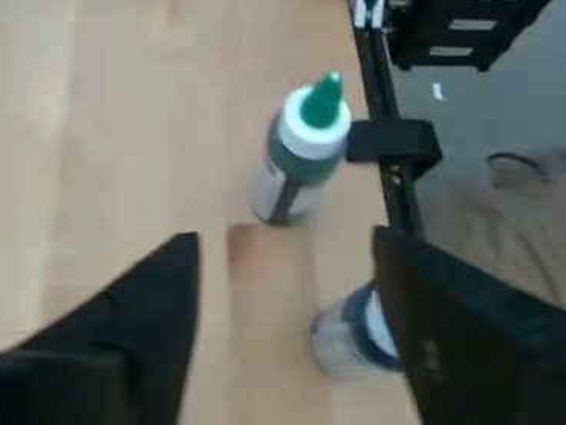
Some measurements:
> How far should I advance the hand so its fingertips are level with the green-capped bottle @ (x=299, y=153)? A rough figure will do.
8 centimetres.
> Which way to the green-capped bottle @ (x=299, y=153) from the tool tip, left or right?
Right, that's it.
